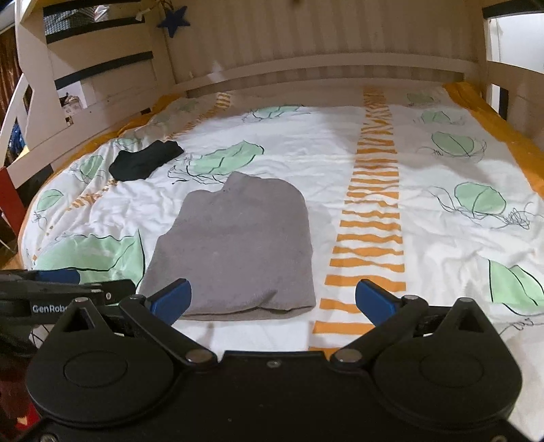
Question: I want to know how far the spot at <183, 123> is from the spot at <104, 356>. In cm, please. Return JSON.
Answer: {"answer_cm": 128.7}

Question: what is distance of the spot at <359, 97> to the camera
In cm, please. Return JSON.
Answer: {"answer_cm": 97.2}

Question: distance camera the spot at <155, 188>
In cm, please. Return JSON.
Answer: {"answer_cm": 62.7}

Question: What distance is the spot at <104, 356> from the camera at? In cm, please. Return JSON.
Answer: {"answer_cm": 4.7}

Question: Compute the depth of the spot at <284, 116> in camera coordinates. In cm, please. Return JSON.
Answer: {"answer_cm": 89.7}

Question: From where this photo was taken, how far away is the spot at <314, 273>? In cm, please. Return JSON.
Answer: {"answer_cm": 30.2}

Question: What is the depth value of the spot at <74, 154>? In cm, please. Return JSON.
Answer: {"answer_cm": 89.4}

Question: What distance separates the spot at <183, 123> from the camera? In cm, please. Return JSON.
Answer: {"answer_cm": 114.0}

